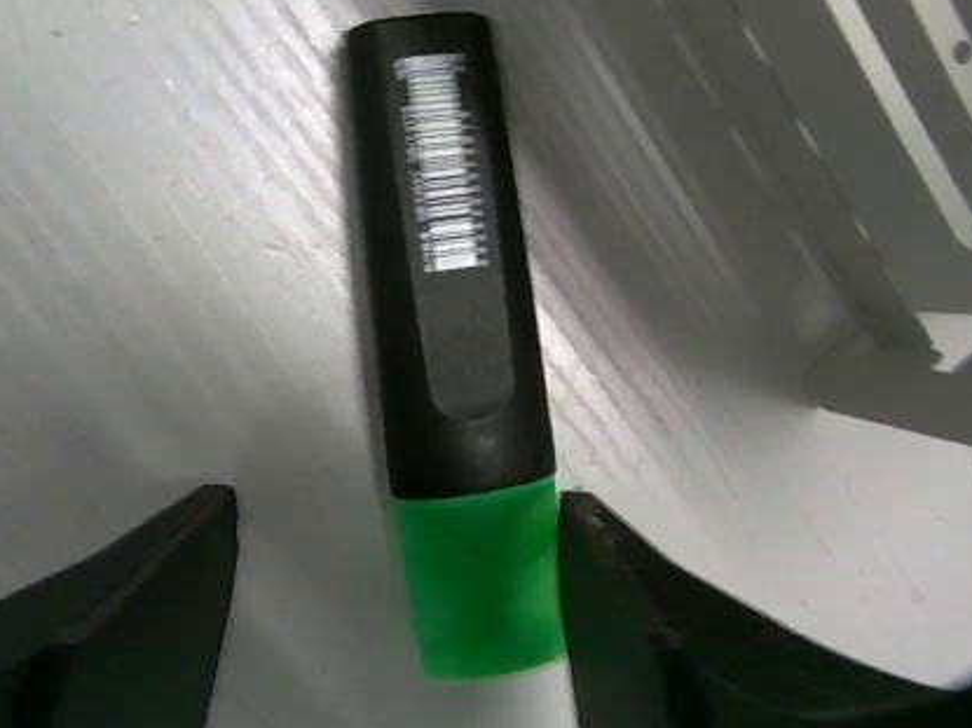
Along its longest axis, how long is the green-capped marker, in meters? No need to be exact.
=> close to 0.10 m
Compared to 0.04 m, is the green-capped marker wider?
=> no
